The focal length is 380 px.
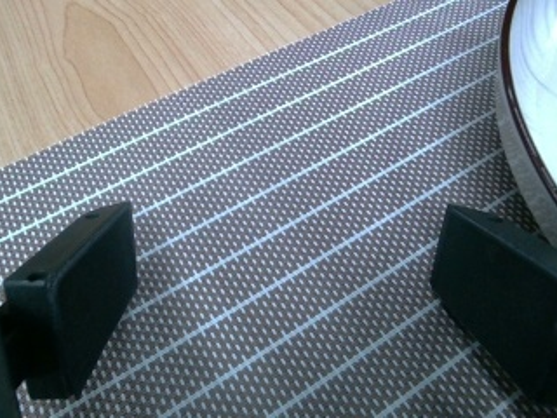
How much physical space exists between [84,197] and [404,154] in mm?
101

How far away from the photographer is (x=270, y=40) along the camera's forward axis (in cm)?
14.6

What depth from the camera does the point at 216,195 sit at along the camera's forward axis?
4.46 inches

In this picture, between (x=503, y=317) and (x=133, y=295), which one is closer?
(x=503, y=317)

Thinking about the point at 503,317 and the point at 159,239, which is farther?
the point at 159,239

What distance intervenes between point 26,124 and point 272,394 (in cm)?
11.6

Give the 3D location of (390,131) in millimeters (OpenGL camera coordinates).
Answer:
(37, 26, -129)

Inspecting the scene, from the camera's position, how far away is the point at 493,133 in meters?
0.131

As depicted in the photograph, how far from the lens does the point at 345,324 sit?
99 mm

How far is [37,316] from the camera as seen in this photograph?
0.059m

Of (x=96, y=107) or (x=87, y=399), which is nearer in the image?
(x=87, y=399)

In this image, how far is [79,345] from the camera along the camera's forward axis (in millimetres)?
65

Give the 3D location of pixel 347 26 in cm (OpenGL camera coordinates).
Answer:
(2.7, 7.2, -15.2)

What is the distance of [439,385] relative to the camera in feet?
0.307

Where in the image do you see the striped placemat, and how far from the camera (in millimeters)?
(270, 175), 118 millimeters

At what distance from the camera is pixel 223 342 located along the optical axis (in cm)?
9.4

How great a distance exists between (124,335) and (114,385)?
0.039 feet

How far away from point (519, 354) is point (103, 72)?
0.480 ft
